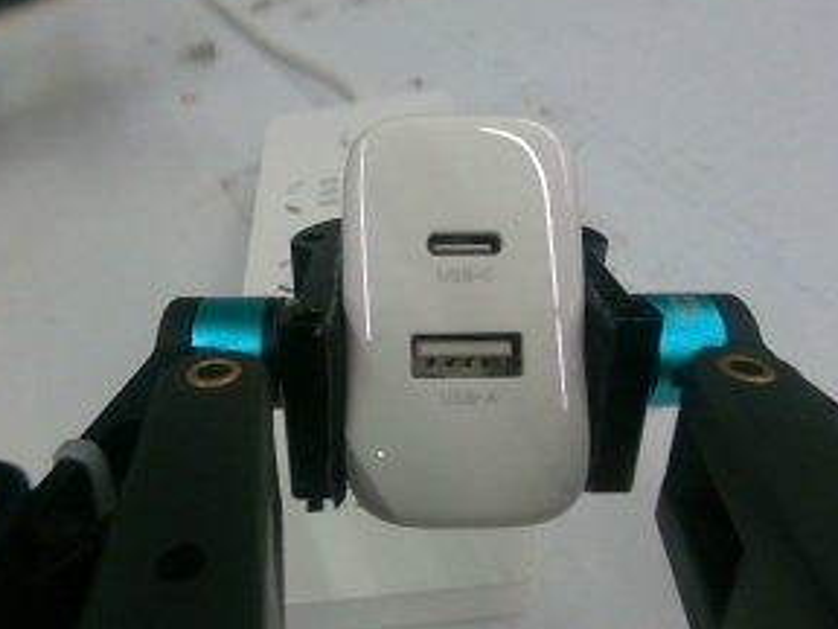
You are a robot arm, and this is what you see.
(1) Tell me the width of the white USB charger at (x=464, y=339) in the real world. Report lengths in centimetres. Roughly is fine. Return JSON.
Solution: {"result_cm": 3}
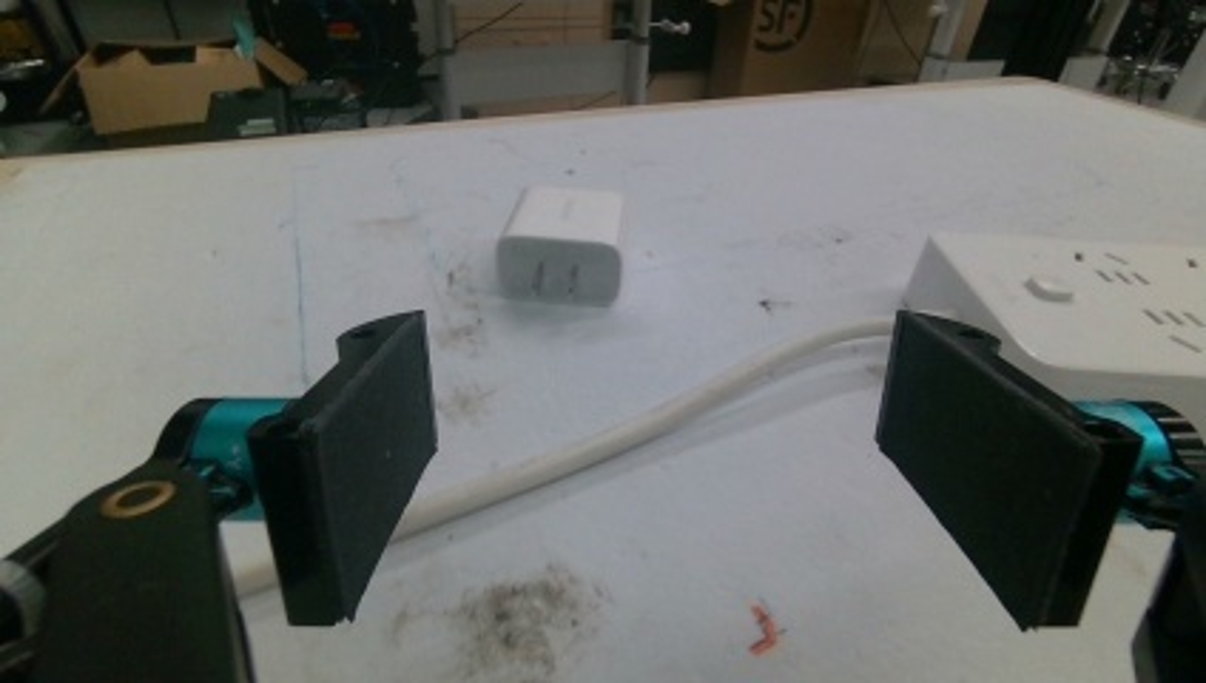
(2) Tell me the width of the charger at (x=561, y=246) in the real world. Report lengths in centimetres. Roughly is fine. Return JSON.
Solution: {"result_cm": 4}
